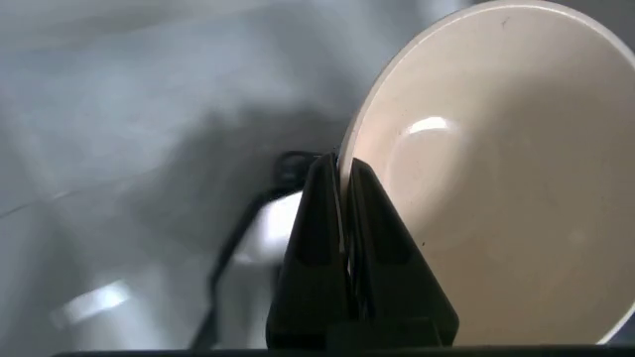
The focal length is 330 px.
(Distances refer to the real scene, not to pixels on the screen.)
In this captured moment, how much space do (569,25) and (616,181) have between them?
7.3 centimetres

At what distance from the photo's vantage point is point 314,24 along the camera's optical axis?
2.061ft

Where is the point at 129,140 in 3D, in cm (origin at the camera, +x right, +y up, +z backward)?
(-33.5, 7.4, -57.8)

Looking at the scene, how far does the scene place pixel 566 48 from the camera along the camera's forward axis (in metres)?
0.135

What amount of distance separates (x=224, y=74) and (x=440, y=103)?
0.518 meters

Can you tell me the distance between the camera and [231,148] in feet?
2.083

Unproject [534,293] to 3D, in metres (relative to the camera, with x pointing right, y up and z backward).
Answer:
(0.105, -0.054, -0.154)

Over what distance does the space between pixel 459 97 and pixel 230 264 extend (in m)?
0.388

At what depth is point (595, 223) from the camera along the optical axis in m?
0.149

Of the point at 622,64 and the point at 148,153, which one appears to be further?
the point at 148,153

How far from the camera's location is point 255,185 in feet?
2.187

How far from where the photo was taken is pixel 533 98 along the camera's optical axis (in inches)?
6.17

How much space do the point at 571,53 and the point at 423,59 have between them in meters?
0.063

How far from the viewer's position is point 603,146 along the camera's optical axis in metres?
0.144

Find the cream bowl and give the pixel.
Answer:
[496, 169]

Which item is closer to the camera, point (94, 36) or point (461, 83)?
point (461, 83)

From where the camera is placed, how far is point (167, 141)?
0.599 metres
